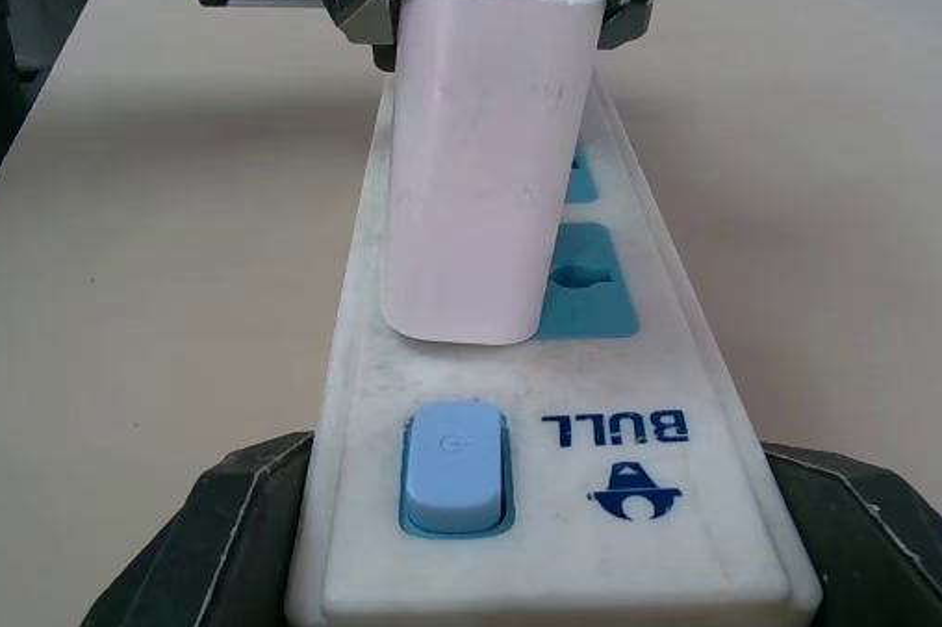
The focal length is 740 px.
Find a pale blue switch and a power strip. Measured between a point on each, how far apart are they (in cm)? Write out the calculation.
Pale blue switch: at (455, 436), depth ≈ 8.3 cm
Power strip: at (640, 568), depth ≈ 7.3 cm
Gap across the image ≈ 2.3 cm
Depth gap = 8.3 − 7.3 = 1.0 cm
Distance = √(gap across the image² + depth gap²) = √(2.3² + 1.0²) = 2.5 cm
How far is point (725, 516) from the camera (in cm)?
7.8
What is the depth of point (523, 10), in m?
0.078
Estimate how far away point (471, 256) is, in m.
0.091
